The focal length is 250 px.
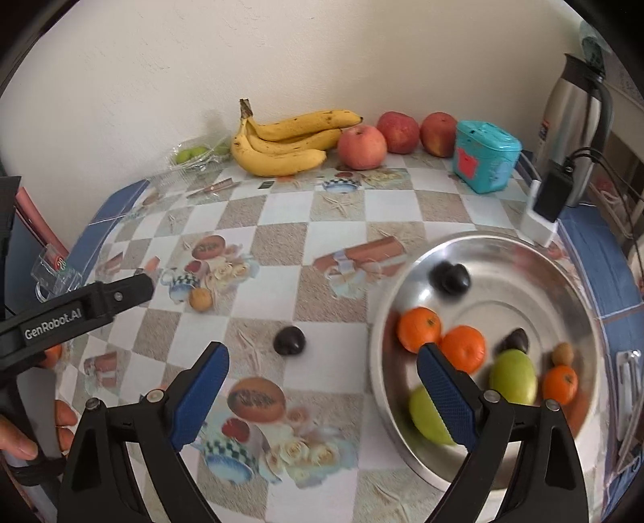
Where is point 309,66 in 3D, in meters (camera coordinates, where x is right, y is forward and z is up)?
(-0.020, 0.320, 0.375)

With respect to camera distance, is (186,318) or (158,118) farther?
(158,118)

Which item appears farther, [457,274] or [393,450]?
[457,274]

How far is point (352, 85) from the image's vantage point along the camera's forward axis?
34.3cm

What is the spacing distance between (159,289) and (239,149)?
0.833 feet

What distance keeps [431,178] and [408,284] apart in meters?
0.20

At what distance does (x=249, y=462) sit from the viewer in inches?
5.92

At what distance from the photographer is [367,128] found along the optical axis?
30.0 centimetres

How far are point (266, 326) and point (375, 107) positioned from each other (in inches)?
16.40

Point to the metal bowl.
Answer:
(535, 262)

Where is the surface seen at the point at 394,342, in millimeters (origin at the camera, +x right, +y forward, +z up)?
(56, 177, -50)

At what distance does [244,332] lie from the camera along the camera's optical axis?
22.1cm

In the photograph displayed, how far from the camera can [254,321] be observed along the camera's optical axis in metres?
0.23

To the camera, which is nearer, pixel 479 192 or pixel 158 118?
pixel 479 192

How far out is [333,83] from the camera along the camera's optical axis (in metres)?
0.34

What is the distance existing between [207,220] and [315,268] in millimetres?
193

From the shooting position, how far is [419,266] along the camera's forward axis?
0.20 m

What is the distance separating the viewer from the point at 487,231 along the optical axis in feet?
0.66
